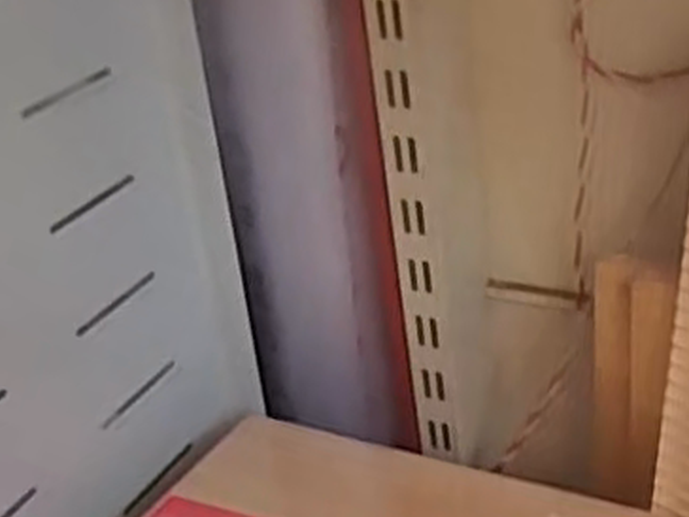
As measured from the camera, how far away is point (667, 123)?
30.08 inches

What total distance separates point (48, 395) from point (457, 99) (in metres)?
0.359

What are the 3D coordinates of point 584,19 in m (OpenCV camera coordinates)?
(0.163, -0.163, 0.746)

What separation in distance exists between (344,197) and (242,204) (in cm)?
8.9

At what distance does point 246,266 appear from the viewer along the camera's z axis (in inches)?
36.40

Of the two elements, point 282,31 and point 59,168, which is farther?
point 282,31

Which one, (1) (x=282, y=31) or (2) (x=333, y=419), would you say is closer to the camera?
(1) (x=282, y=31)

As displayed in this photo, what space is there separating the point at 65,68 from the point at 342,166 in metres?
0.216

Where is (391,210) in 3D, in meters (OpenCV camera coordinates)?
(0.035, -0.036, 0.830)

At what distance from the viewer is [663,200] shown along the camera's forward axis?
2.476 feet

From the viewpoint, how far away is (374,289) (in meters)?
0.888

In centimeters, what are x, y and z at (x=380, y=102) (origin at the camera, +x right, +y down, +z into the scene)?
(2.6, -11.1, 79.1)

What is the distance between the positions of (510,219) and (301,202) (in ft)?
0.556

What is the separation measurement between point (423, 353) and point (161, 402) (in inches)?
8.05

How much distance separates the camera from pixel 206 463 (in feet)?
2.946

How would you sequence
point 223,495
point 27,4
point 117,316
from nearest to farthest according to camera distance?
point 27,4, point 117,316, point 223,495

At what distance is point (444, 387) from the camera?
89.2 cm

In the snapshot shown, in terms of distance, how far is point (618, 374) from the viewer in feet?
2.554

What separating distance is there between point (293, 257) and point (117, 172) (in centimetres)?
18.1

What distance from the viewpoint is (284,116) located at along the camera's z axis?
33.96 inches

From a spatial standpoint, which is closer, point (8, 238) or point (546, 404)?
point (8, 238)

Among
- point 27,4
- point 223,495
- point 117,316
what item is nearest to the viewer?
point 27,4

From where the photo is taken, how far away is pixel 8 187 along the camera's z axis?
71.1 cm
